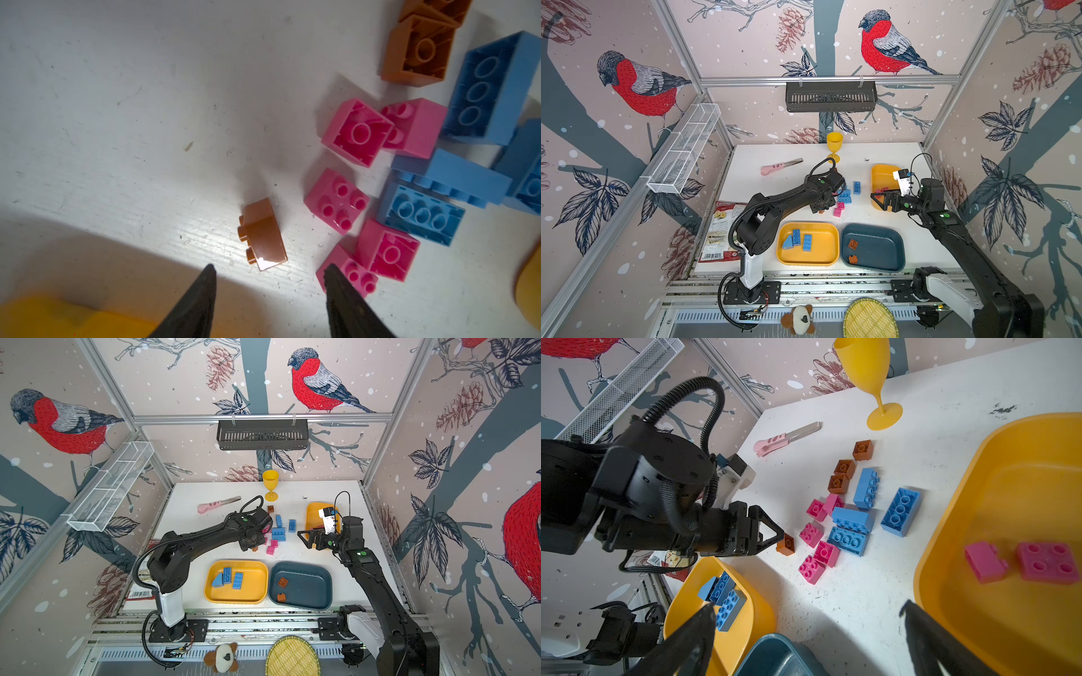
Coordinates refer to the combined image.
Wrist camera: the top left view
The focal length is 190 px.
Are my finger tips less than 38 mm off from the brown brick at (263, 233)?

yes

